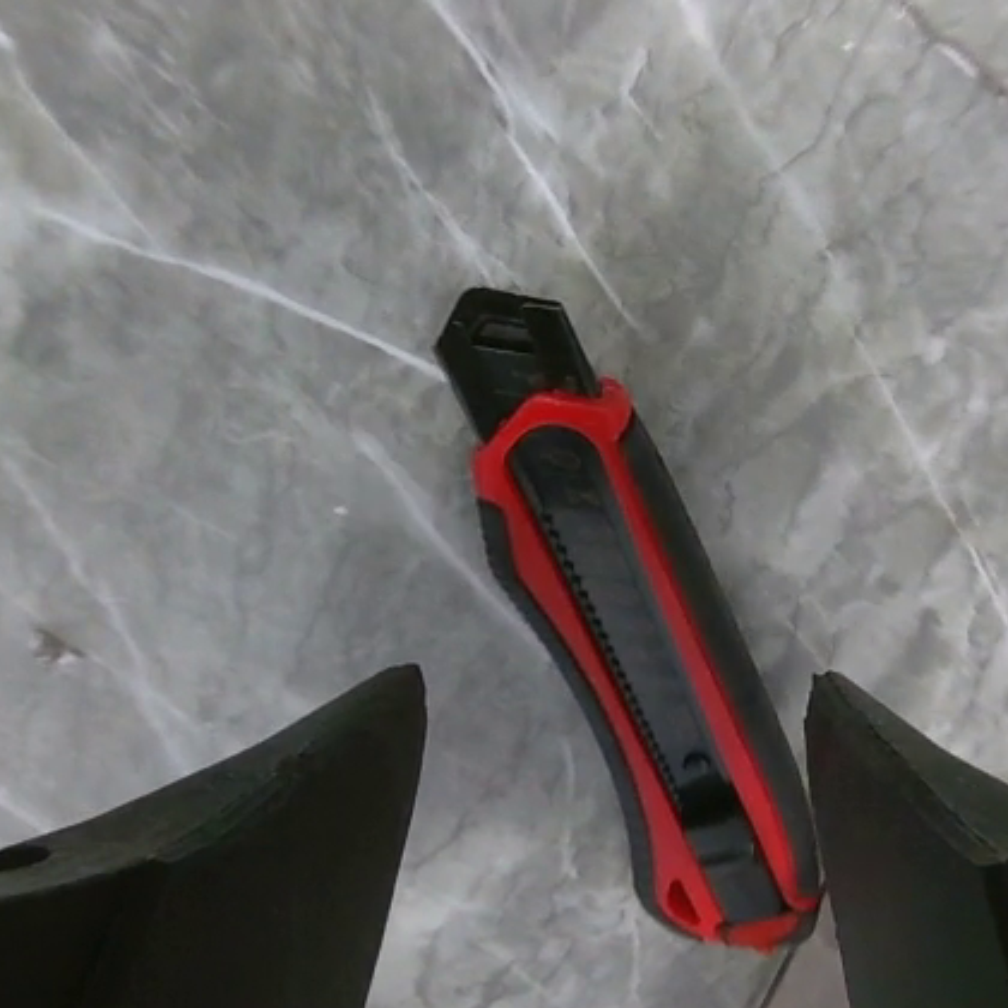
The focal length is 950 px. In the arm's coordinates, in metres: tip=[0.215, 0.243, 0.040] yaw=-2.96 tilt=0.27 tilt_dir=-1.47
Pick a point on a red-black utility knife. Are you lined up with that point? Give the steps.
Red-black utility knife: pixel (637, 634)
Where the gripper would land: (609, 634)
Offset right in the image: about 0.005 m
Offset up in the image: about 0.000 m
Image right, in the arm's axes = (cos(yaw), sin(yaw)) = (cos(-2.96), sin(-2.96)) = (-0.984, -0.181)
Image up, in the arm's axes = (-sin(yaw), cos(yaw)) = (0.181, -0.984)
Move = offset right * image right + offset up * image up = 0.005 * (-0.984, -0.181) + 0.000 * (0.181, -0.984) = (-0.005, -0.001) m
New position = tip + move = (0.215, 0.243) + (-0.005, -0.001) = (0.210, 0.242) m
Distance to move = sqrt((-0.005)^2 + (-0.001)^2) = 0.005 m
Lined up (within 0.02 m)? 0.005 < 0.02, so yes
